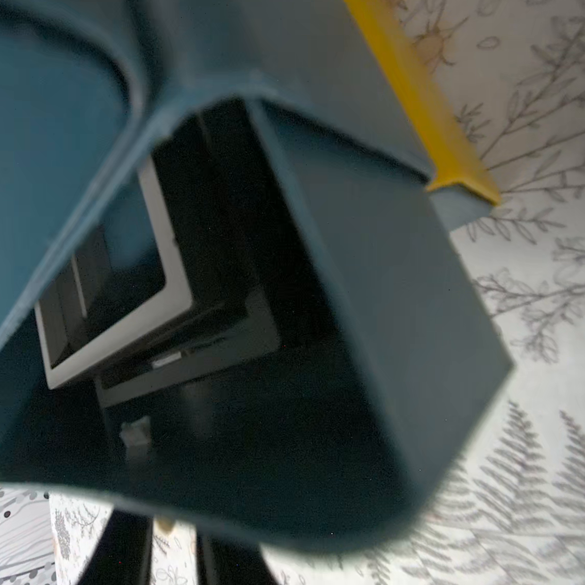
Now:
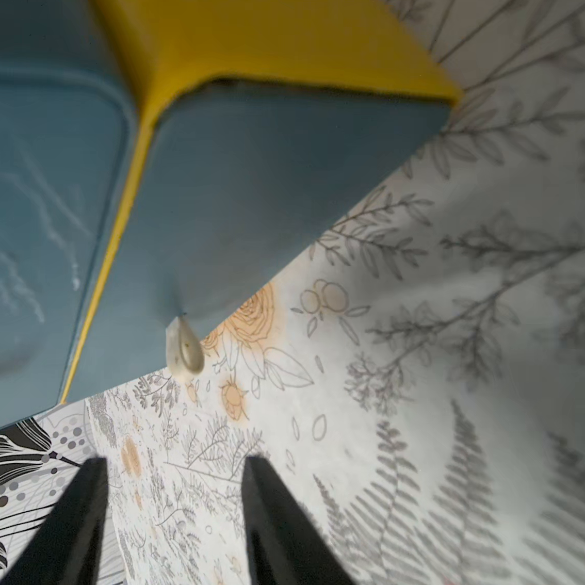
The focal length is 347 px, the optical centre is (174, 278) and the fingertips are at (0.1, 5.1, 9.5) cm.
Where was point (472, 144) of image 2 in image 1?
[493, 225]
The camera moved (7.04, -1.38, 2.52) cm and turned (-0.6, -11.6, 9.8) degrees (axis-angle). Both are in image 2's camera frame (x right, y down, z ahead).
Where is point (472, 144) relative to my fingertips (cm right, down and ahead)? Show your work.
In image 1: (493, 225)
Lens distortion: small
With the camera's turn undone = (493, 225) rotated by (0.6, 11.6, -9.8) degrees = (636, 133)
Disparity in x = 636 - 472 = 164 px
Pixels from centre = 636 - 174 = 462 px
Depth = (focal length * move right - pixels from centre * move ahead) / disparity = (347 * 7.04 - 462 * 2.52) / 164 = (2442.88 - 1164.24) / 164 = 1278.64 / 164 = 7.8 cm
Right of the camera: about 6.7 cm
Down from the camera: about -2.8 cm
From the fingertips = (right, down, depth) - fingertips = (6.7, -2.8, 7.8) - (0.1, 5.1, 9.5) = (6.6, -7.9, -1.7) cm
Would closing now pinch that exact spot? no
